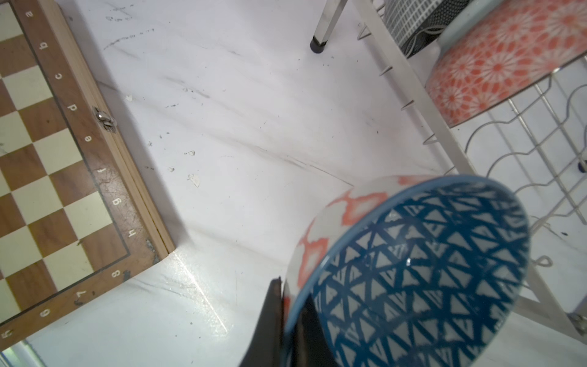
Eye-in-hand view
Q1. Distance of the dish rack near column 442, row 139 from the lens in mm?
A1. 151 mm.

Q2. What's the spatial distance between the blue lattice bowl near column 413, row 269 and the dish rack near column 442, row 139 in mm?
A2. 90 mm.

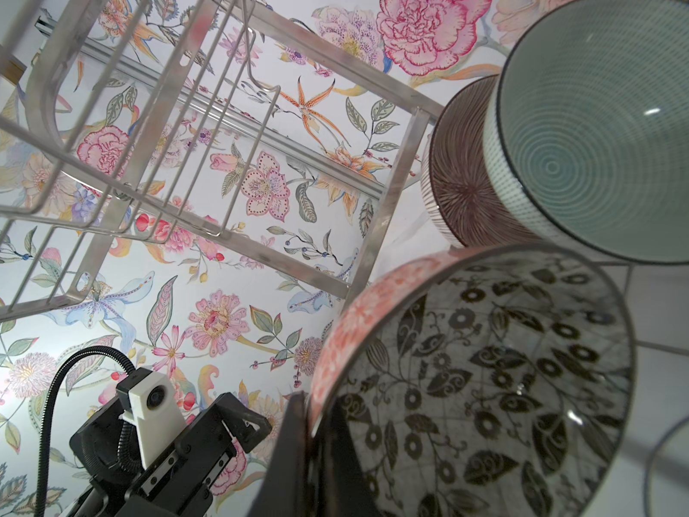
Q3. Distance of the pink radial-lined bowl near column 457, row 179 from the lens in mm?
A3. 195 mm.

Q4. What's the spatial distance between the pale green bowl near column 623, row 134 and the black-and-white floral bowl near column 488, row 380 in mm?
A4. 138 mm.

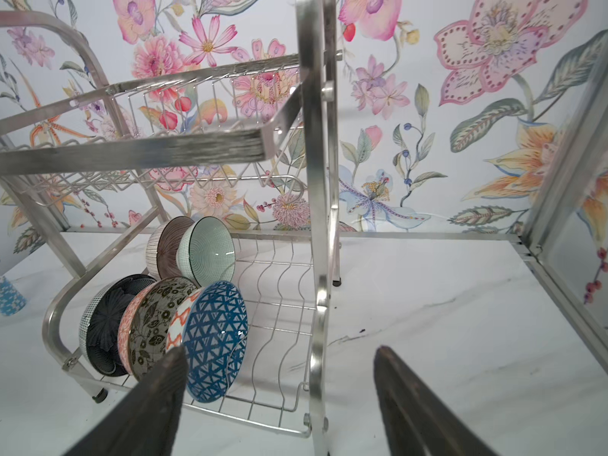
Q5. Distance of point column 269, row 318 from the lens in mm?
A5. 417 mm.

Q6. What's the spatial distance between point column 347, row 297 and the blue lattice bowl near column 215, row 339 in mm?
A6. 225 mm.

